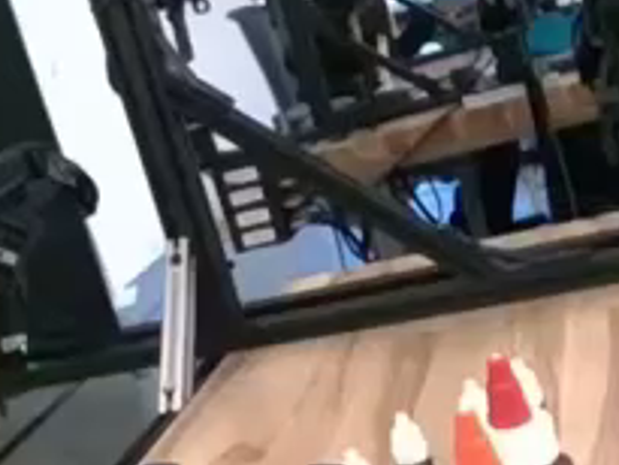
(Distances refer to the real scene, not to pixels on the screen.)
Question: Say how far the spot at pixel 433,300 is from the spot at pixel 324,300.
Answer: The distance separating the spot at pixel 433,300 and the spot at pixel 324,300 is roughly 10.3 cm.

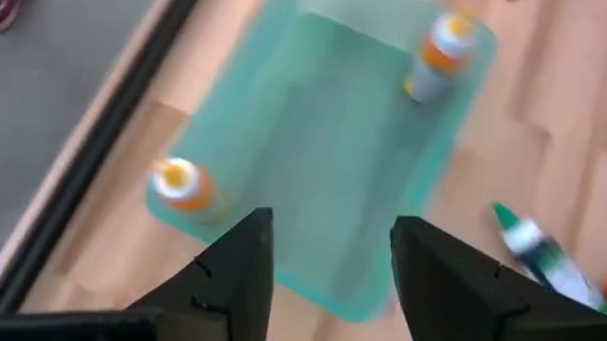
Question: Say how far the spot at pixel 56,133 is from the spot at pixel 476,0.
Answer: The distance separating the spot at pixel 56,133 and the spot at pixel 476,0 is roughly 127.7 cm.

